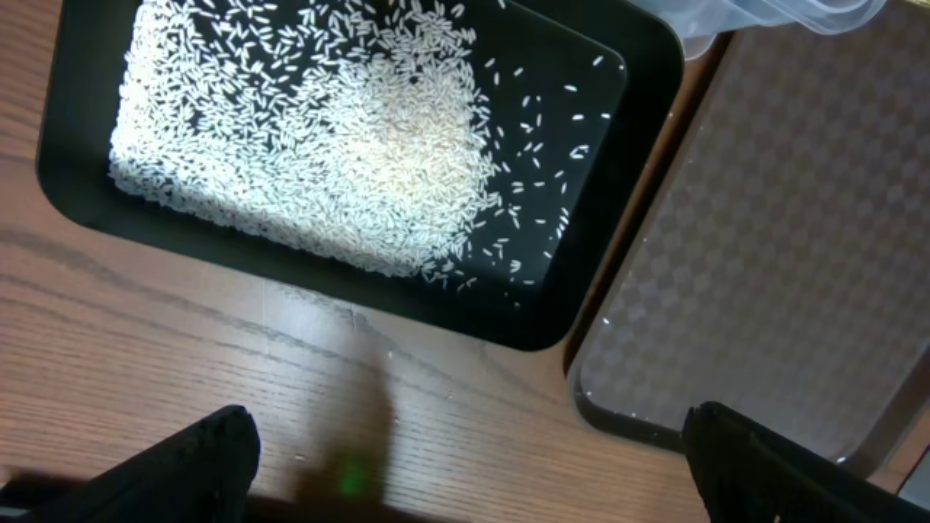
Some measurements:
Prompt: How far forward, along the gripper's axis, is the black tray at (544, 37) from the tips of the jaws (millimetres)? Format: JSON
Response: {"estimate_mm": 217}

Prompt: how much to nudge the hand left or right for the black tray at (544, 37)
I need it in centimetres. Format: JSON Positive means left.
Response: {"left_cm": -4.2}

